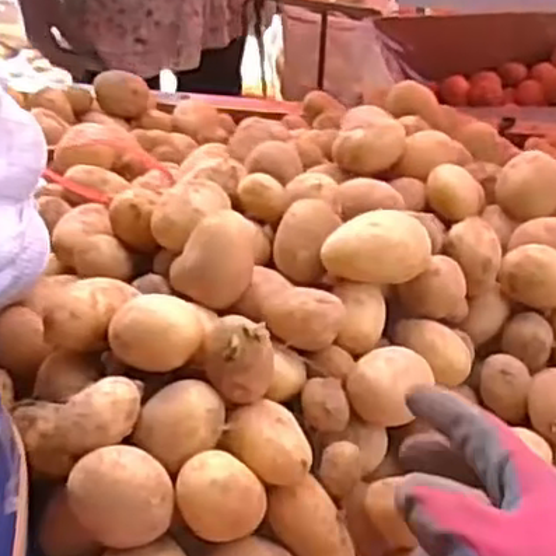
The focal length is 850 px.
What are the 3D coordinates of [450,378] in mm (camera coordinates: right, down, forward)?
(107, 62, 524)

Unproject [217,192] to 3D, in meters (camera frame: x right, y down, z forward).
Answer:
(-0.039, -0.055, 0.554)

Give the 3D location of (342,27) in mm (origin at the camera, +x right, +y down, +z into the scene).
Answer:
(113, -440, 1492)

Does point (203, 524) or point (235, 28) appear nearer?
point (203, 524)

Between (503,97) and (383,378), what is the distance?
31.59 inches

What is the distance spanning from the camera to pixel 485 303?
1.937 ft

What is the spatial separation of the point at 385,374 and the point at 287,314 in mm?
66

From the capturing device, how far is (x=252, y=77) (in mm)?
1540

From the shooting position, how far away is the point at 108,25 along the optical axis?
131.4 cm

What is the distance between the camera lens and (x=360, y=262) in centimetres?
51.0

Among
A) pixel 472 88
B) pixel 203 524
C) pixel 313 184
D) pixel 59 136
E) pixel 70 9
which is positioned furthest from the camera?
pixel 70 9

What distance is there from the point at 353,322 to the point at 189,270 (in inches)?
4.07

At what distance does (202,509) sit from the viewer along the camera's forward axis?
428 millimetres

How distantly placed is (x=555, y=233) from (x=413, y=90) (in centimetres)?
23.5

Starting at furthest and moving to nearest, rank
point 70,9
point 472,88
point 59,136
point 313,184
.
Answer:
point 70,9 → point 472,88 → point 59,136 → point 313,184

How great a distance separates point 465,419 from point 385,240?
0.457 feet

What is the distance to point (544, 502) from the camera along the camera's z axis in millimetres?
359

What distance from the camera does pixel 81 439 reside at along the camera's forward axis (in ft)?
1.422

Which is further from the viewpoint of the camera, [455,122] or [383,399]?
[455,122]

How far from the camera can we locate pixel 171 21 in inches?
52.67

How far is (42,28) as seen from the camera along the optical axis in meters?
1.286

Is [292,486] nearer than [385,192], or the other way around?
[292,486]

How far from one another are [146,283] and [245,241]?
3.11 inches
